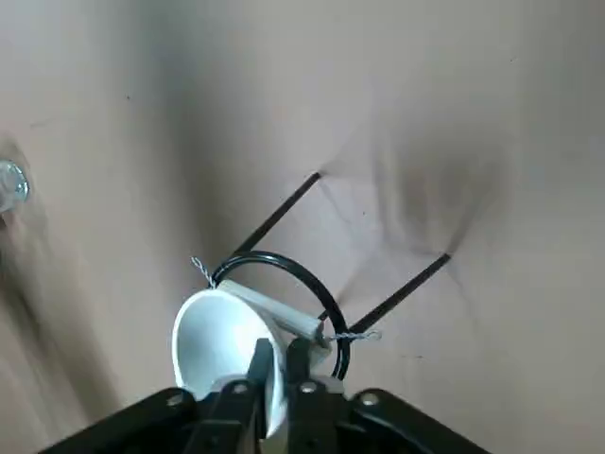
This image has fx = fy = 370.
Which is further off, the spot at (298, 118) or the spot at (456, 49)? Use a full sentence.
Of the pair the spot at (298, 118) and the spot at (456, 49), the one farther out is the spot at (298, 118).
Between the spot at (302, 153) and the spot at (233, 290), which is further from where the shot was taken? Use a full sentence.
Between the spot at (233, 290) and the spot at (302, 153), the one lying at greater depth is the spot at (302, 153).
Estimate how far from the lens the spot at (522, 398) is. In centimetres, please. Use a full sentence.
The camera is separated from the spot at (522, 398) by 25.7 cm.
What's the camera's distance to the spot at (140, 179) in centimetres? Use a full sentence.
The distance between the camera and the spot at (140, 179) comes out to 37.7 cm.
